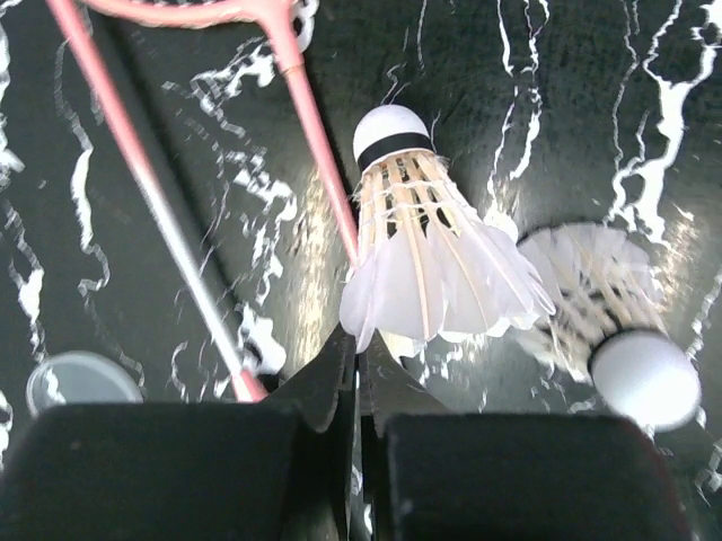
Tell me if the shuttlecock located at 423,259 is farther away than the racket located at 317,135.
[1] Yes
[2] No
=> [2]
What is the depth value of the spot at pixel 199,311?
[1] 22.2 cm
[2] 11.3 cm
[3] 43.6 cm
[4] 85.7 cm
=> [1]
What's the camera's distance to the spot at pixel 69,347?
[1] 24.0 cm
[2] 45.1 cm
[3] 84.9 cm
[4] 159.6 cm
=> [1]
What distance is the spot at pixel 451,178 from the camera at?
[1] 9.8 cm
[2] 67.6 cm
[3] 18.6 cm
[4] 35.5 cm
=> [3]
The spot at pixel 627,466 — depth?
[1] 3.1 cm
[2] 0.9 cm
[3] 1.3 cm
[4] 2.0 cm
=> [1]
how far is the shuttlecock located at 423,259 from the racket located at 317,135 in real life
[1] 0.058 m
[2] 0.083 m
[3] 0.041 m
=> [2]
